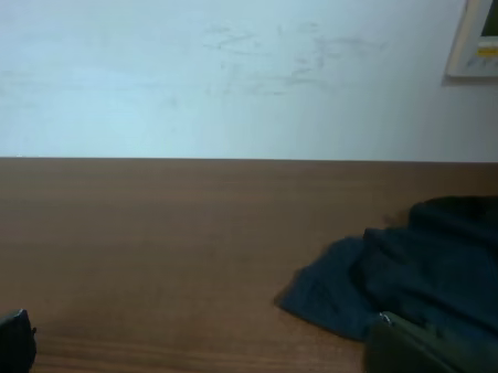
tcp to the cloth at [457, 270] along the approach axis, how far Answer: 19.2 centimeters
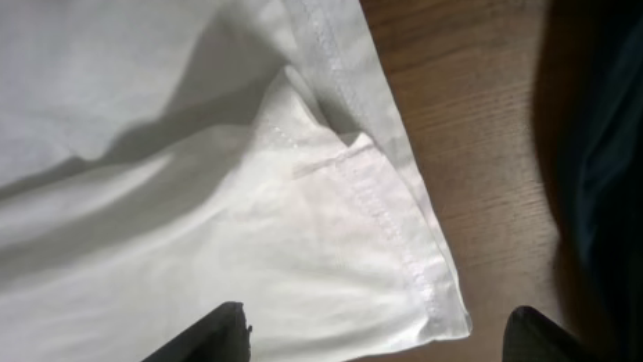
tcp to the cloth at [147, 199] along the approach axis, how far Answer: 10.5 centimeters
